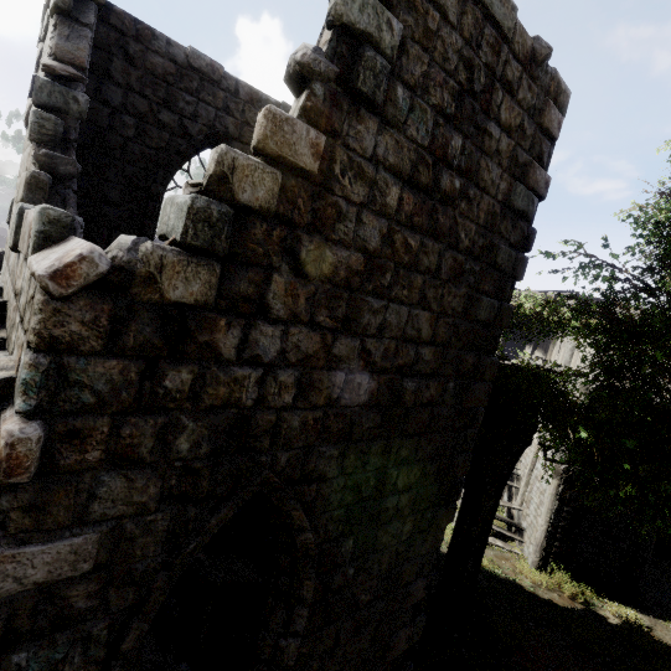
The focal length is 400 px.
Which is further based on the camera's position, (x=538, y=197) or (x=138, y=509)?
(x=538, y=197)

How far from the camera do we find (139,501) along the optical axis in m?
3.12

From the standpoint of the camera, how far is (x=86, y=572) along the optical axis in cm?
297

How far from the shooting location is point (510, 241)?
5.81 meters

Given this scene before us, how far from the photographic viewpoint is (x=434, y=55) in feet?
12.8

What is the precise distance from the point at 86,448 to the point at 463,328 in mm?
4562

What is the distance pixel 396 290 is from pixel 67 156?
13.6 ft

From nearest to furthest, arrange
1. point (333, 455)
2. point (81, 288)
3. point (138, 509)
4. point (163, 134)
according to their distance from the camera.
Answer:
point (81, 288) < point (138, 509) < point (333, 455) < point (163, 134)

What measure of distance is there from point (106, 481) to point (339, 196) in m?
2.96

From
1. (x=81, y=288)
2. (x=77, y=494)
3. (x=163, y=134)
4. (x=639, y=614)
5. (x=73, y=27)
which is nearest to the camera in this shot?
(x=81, y=288)

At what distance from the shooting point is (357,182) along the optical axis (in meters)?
3.69

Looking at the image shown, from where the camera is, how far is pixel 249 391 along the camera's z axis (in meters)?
3.52

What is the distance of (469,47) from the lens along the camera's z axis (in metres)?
4.20

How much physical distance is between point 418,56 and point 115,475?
4555mm

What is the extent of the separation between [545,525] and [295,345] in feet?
44.6

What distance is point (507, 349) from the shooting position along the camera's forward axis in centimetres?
2220

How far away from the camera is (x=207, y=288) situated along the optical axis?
2962mm

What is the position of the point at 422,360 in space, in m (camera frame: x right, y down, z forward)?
(1.11, 0.31, 5.10)

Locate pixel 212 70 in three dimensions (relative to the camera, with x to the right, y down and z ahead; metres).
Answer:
(-2.45, -5.30, 7.63)

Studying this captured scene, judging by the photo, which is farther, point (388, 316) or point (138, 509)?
point (388, 316)

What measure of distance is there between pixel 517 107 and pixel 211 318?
15.9ft

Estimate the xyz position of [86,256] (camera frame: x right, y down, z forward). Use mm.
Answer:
(-1539, -492, 2416)

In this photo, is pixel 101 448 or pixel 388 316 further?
pixel 388 316
